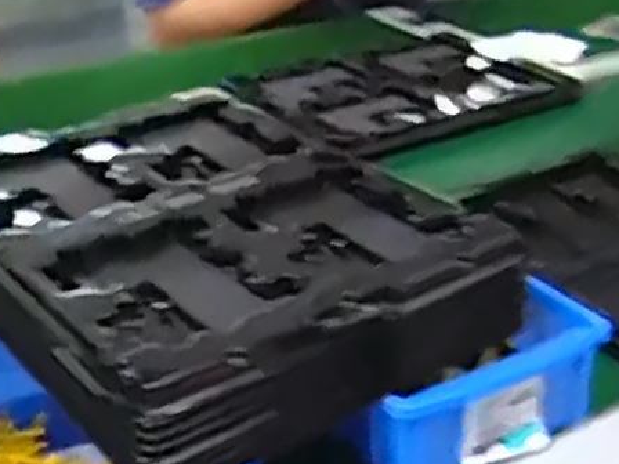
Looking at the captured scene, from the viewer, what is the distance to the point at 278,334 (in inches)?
17.24

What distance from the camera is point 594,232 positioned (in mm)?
733

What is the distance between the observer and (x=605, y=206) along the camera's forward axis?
771mm

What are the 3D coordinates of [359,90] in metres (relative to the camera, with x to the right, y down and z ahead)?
(0.050, -0.140, 1.005)

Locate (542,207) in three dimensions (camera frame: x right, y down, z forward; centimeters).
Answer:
(17.3, -1.8, 76.1)

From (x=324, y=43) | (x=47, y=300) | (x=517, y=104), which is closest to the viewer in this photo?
(x=47, y=300)

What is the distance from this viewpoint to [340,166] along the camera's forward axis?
579 millimetres

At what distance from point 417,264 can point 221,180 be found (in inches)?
5.35

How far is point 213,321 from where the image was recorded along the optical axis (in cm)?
45.1

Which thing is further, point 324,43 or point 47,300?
point 324,43

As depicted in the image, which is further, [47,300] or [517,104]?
[517,104]

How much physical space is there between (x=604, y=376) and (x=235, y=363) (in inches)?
11.10

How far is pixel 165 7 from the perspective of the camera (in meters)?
1.39

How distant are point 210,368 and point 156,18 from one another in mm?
1054

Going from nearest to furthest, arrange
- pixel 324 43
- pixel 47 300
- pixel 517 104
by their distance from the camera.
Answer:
pixel 47 300 → pixel 517 104 → pixel 324 43

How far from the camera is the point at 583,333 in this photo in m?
0.52

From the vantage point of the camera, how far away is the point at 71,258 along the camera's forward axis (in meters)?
0.49

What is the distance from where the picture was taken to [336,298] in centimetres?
45.8

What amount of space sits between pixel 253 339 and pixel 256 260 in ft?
0.22

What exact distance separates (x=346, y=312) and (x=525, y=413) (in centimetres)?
12.9

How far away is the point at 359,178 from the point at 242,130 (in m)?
0.11

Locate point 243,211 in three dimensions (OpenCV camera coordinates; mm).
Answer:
(-34, -11, 535)
